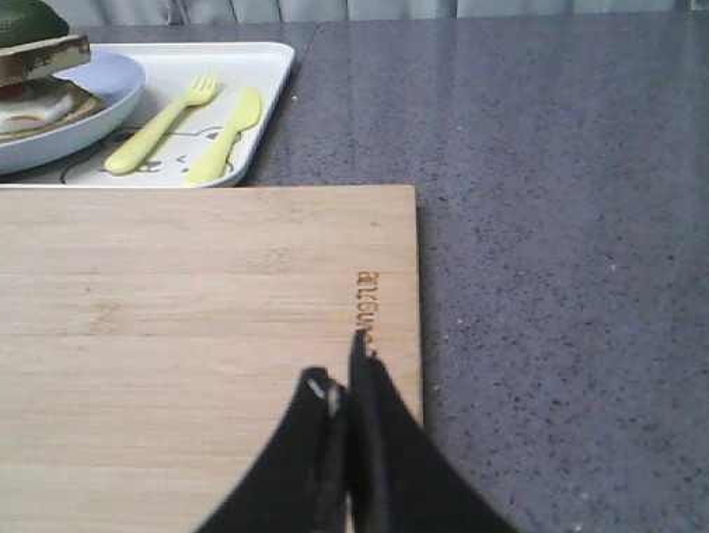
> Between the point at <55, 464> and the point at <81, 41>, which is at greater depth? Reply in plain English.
the point at <81, 41>
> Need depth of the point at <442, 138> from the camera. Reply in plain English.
Roughly 19.0 in.
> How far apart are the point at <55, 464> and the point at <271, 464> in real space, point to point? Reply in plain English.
They're about 7.9 in apart.
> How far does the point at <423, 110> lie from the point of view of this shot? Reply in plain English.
About 20.7 in.
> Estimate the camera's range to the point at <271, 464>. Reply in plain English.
3.3 in, roughly.
